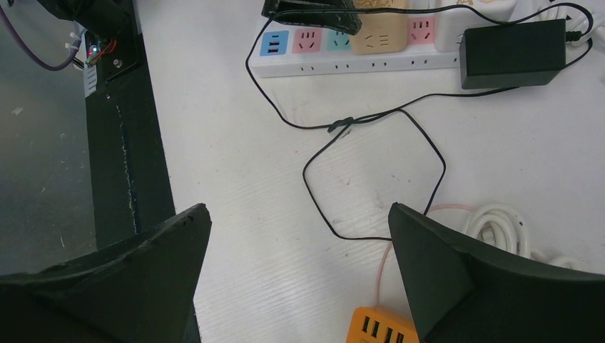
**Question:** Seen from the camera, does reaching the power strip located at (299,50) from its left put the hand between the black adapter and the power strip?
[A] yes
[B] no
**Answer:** B

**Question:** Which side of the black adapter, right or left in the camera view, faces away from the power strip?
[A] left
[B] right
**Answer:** B

